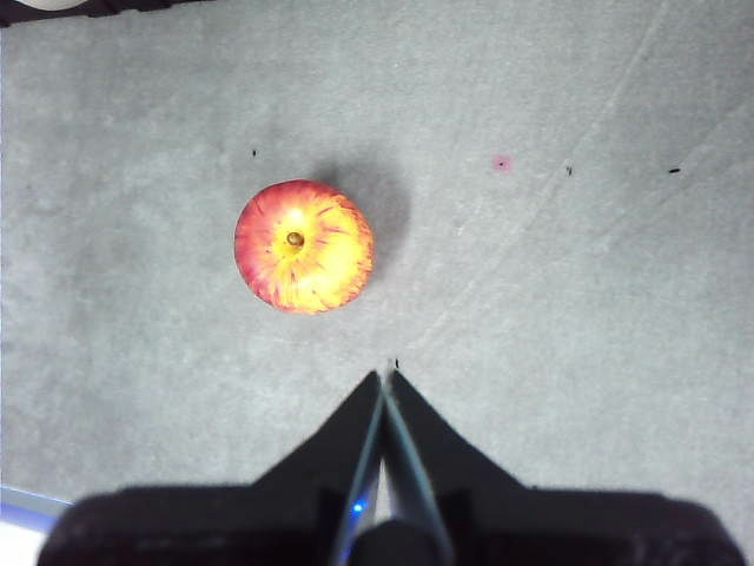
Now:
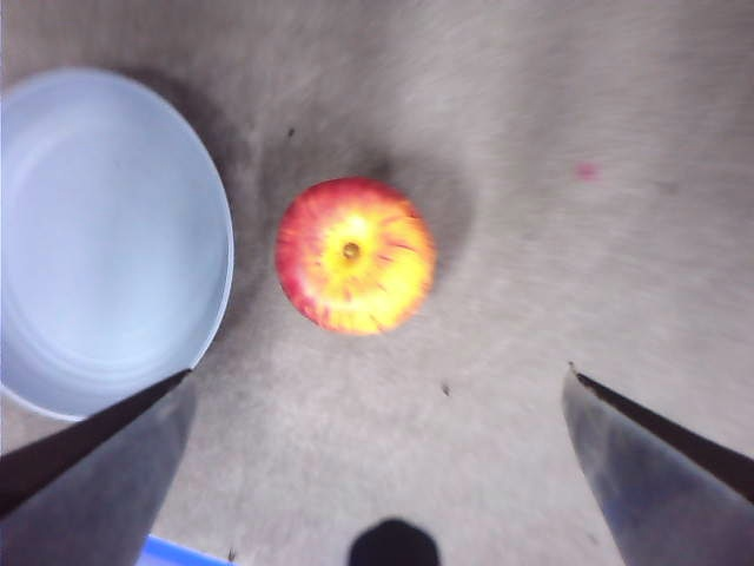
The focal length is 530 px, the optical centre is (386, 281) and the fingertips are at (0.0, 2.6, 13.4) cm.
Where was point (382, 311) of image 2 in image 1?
[322, 287]
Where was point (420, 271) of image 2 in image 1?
[354, 252]
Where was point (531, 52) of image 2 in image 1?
[450, 66]
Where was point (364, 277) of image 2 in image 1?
[305, 258]
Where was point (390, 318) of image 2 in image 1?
[331, 293]
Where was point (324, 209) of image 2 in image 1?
[271, 205]
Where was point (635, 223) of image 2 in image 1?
[543, 203]
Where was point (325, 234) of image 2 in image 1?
[273, 226]
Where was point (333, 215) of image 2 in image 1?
[279, 210]
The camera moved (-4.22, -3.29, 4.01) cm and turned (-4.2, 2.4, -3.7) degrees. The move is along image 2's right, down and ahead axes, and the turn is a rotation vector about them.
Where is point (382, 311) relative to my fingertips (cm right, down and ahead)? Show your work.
Match in image 1: (322, 287)
Lens distortion: small
Without the rotation = (322, 287) rotated by (4.2, -2.4, 3.7) degrees = (300, 243)
Disparity in x = 300 - 382 = -82 px
Pixels from centre = 300 - 386 = -86 px
Depth = (focal length × move right - pixels from centre × move ahead) / disparity = (530 × (-4.22) - (-86) × 4.01) / (-82) = (-2236.6 - (-344.86)) / (-82) = -1891.74 / (-82) = 23.1 cm
Right of the camera = (x - centre x) × depth / focal length = (382 - 386) × 23.1 / 530 = -0.2 cm
Down from the camera = (y - centre y) × depth / focal length = (311 - 281) × 23.1 / 530 = 1.3 cm
Offset = (right, down, depth) - fingertips = (-0.2, 1.3, 23.1) - (0.0, 2.6, 13.4) = (-0.2, -1.3, 9.7) cm
Would closing now pinch that exact spot? no
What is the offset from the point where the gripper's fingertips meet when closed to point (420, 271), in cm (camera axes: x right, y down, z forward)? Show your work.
Match in image 1: (354, 252)
Lens distortion: small
Without the rotation = (354, 252) rotated by (4.2, -2.4, 3.7) degrees = (335, 210)
Disparity in x = 335 - 420 = -85 px
Pixels from centre = 335 - 386 = -51 px
Depth = (focal length × move right - pixels from centre × move ahead) / disparity = (530 × (-4.22) - (-51) × 4.01) / (-85) = (-2236.6 - (-204.51)) / (-85) = -2032.09 / (-85) = 23.9 cm
Right of the camera = (x - centre x) × depth / focal length = (420 - 386) × 23.9 / 530 = 1.5 cm
Down from the camera = (y - centre y) × depth / focal length = (271 - 281) × 23.9 / 530 = -0.5 cm
Offset = (right, down, depth) - fingertips = (1.5, -0.5, 23.9) - (0.0, 2.6, 13.4) = (1.5, -3.1, 10.5) cm
Would closing now pinch that exact spot? no
